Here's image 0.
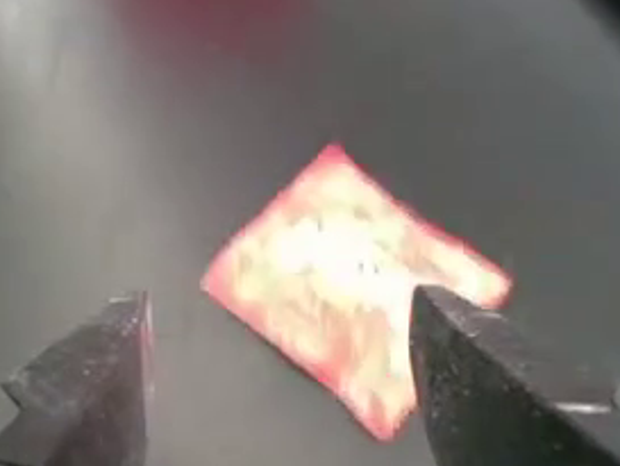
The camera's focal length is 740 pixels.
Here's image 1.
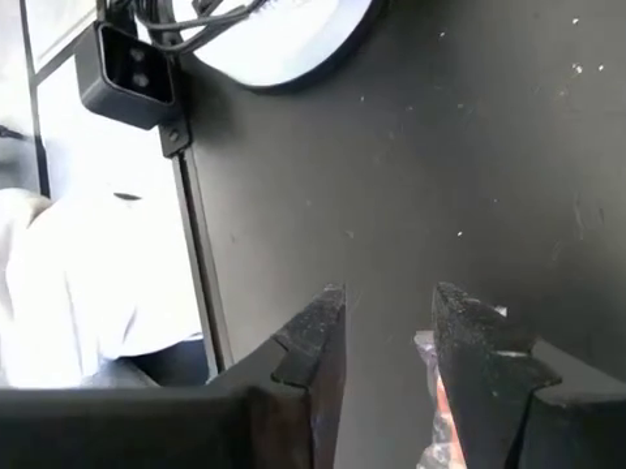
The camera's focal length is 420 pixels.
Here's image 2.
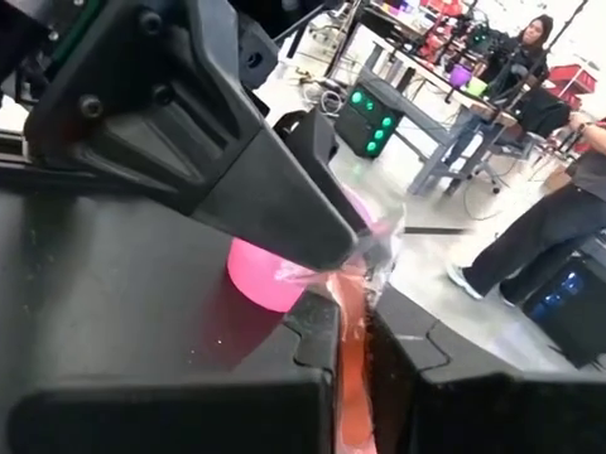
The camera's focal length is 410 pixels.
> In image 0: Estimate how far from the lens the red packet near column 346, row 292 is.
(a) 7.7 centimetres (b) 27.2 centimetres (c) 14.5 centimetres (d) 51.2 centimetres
(b)
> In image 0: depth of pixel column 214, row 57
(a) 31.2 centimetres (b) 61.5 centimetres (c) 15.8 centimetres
(a)
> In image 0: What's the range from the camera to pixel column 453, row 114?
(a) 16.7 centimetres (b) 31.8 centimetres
(b)
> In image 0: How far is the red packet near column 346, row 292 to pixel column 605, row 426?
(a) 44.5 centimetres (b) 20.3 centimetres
(b)
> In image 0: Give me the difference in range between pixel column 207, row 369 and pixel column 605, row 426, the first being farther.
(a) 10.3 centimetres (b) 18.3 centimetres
(b)
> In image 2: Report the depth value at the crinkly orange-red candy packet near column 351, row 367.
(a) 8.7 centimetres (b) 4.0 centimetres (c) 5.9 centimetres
(a)
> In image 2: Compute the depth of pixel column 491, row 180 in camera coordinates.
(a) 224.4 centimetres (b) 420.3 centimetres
(b)
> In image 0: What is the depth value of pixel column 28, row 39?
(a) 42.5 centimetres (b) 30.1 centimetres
(b)
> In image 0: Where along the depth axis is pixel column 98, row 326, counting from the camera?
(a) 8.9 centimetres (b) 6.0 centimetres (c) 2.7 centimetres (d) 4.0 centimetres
(a)
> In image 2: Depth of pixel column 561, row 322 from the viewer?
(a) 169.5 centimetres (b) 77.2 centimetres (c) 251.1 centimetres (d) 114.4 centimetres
(c)
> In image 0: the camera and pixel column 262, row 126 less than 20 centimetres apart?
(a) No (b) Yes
(a)
